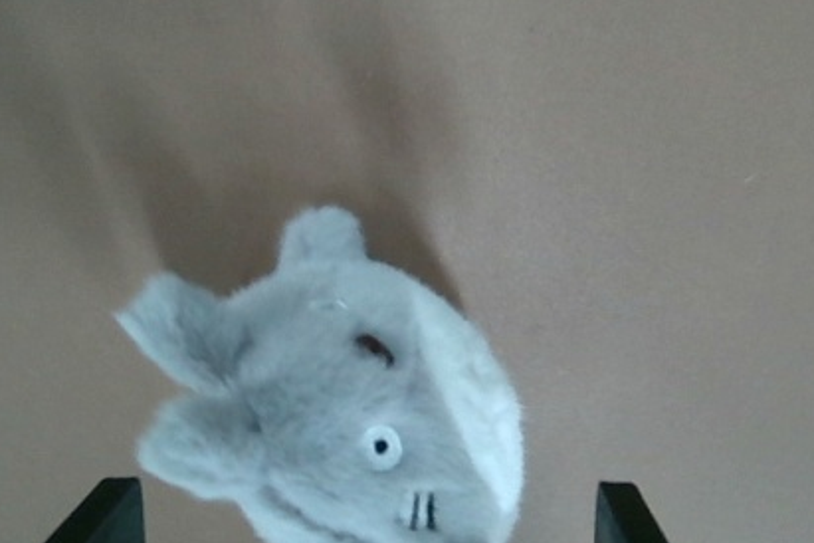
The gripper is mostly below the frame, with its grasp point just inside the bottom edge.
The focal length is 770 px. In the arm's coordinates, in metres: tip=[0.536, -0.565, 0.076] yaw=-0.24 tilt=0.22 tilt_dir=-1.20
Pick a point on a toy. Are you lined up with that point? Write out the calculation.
Toy: pixel (343, 423)
Going straight down, the gripper lands at: (367, 503)
Offset right in the picture ≈ -0.004 m
Offset up in the picture ≈ 0.017 m
Picture right, in the arm's axes = (cos(yaw), sin(yaw)) = (cos(-0.24), sin(-0.24)) = (0.971, -0.238)
Picture up, in the arm's axes = (-sin(yaw), cos(yaw)) = (0.238, 0.971)
Move = offset right · picture right + offset up · picture up = -0.004 · (0.971, -0.238) + 0.017 · (0.238, 0.971) = (0.000, 0.017) m
New position = tip + move = (0.536, -0.565) + (0.000, 0.017) = (0.536, -0.548) m
Length of the move = √(0.000² + 0.017²) = 0.017 m
Lined up (within 0.02 m)? 0.017 < 0.02, so yes
